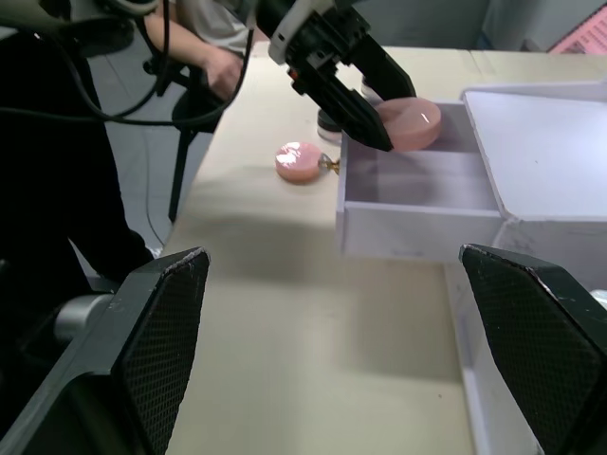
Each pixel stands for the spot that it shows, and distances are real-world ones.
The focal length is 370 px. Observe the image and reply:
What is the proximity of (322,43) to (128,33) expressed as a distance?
163mm

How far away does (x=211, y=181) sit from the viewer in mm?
425

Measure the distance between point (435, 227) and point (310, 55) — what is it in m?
0.143

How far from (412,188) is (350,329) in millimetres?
124

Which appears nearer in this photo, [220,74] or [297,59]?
[297,59]

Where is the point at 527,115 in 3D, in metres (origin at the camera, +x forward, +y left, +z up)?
(0.290, -0.175, 0.086)

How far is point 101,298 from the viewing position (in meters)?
0.431

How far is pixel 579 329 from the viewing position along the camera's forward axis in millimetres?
61

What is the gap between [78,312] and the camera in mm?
408

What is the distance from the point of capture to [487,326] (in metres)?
0.092

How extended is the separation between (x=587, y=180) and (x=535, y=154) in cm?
3.6

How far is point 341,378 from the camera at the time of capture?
0.889ft

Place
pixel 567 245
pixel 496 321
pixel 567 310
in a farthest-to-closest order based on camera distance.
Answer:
1. pixel 567 245
2. pixel 496 321
3. pixel 567 310

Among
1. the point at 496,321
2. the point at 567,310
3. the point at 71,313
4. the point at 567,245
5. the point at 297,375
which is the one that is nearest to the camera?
the point at 567,310

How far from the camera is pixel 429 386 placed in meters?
0.267

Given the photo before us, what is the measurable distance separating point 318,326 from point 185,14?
84.1 centimetres

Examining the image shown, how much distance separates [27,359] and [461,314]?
381mm

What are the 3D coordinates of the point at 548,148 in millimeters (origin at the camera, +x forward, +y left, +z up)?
(258, -171, 54)

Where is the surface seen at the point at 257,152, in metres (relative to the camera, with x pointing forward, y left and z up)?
(0.462, 0.060, 0.090)

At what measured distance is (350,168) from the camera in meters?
0.315

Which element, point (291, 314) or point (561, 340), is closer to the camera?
point (561, 340)

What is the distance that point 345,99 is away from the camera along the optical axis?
0.261 meters

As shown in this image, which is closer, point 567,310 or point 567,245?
point 567,310
